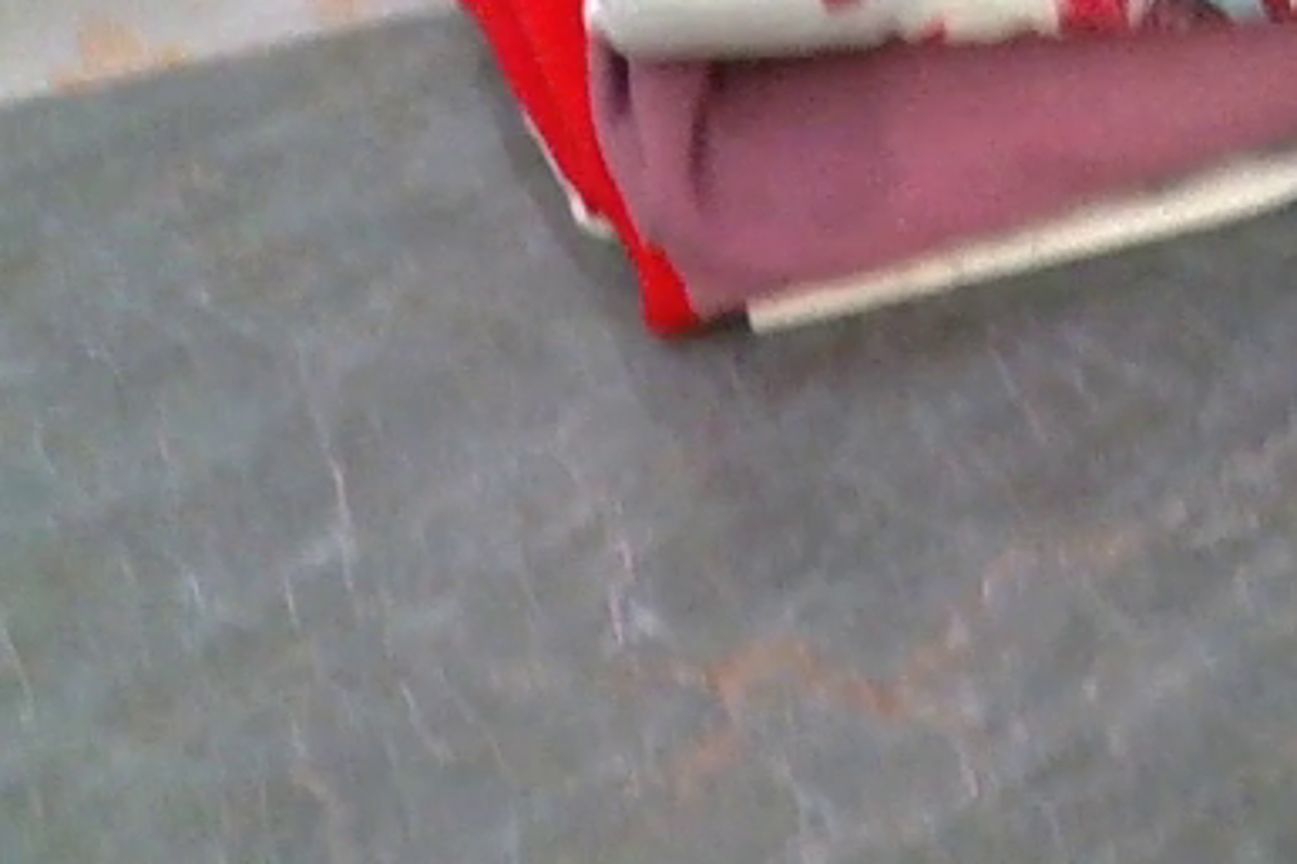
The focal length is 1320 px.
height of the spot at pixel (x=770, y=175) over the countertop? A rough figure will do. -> 4 centimeters.
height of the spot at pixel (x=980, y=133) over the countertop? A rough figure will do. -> 4 centimeters.
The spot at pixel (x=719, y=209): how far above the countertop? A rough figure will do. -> 4 centimeters.
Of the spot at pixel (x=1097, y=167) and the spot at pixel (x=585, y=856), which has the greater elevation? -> The spot at pixel (x=1097, y=167).
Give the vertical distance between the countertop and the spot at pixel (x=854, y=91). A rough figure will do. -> 5 centimeters.
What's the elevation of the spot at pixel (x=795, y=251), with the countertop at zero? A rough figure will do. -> 3 centimeters.
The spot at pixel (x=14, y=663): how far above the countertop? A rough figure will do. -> 0 centimeters.
